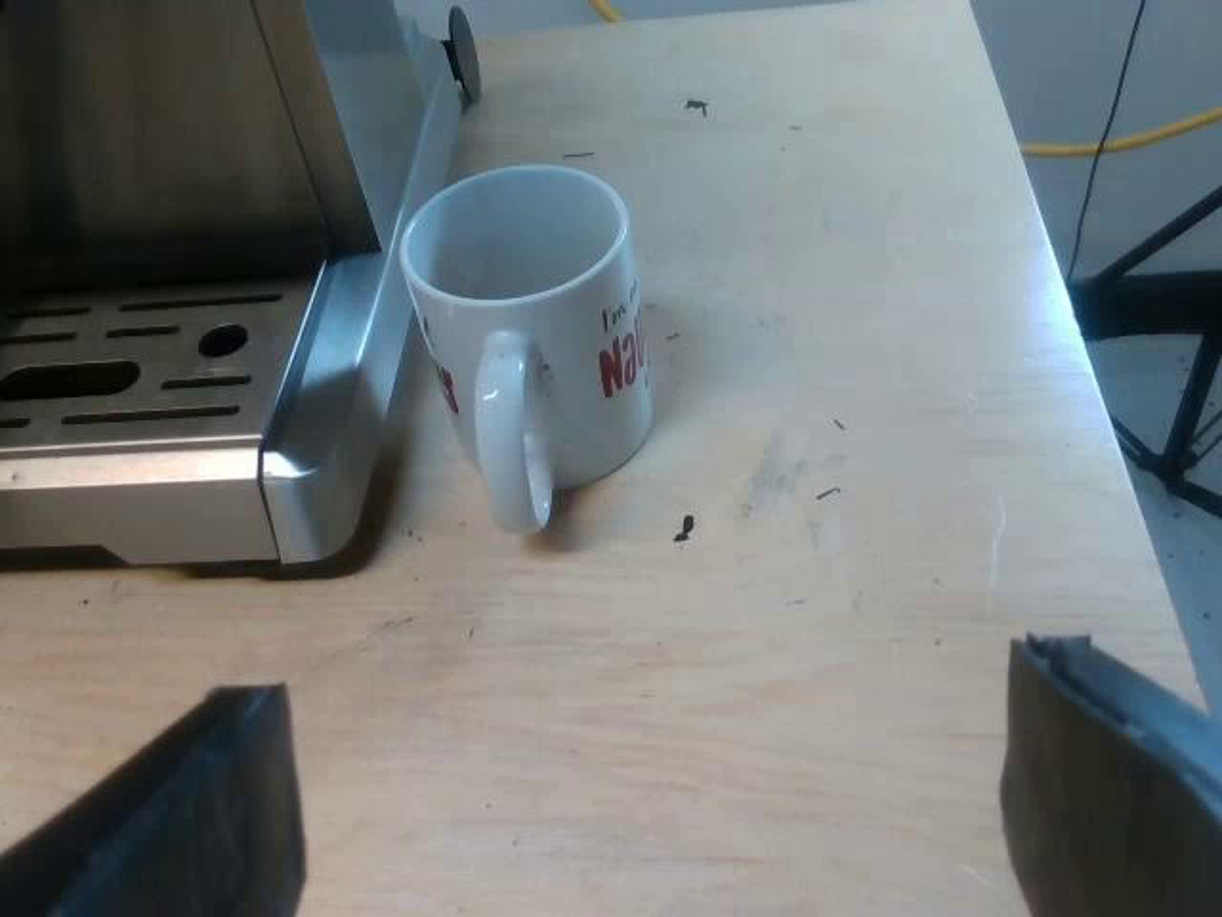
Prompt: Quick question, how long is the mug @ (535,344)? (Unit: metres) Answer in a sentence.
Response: It's 0.12 m long.

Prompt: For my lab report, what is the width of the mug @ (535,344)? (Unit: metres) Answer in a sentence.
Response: I'd put it at 0.08 m.

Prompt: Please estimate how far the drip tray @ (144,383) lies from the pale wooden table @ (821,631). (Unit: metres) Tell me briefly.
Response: Somewhere around 0.26 m.

